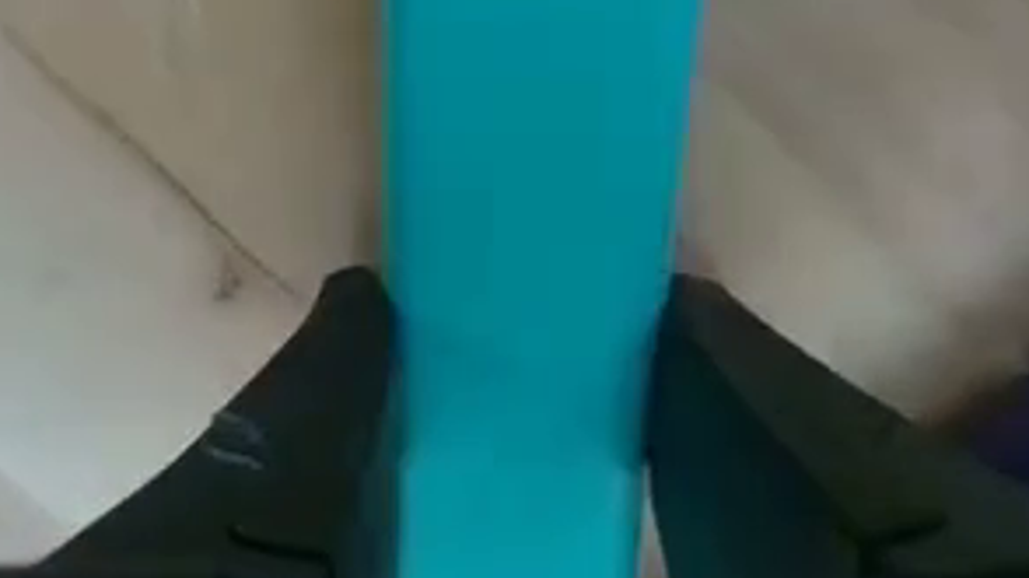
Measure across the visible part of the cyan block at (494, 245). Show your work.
True span ≈ 2.2 cm
Endpoints: (386, 245), (670, 245)
Span in the image = 670 − 386 = 284 px
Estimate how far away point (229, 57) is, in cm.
9.2
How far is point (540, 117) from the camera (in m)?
0.086
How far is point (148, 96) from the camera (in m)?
0.094
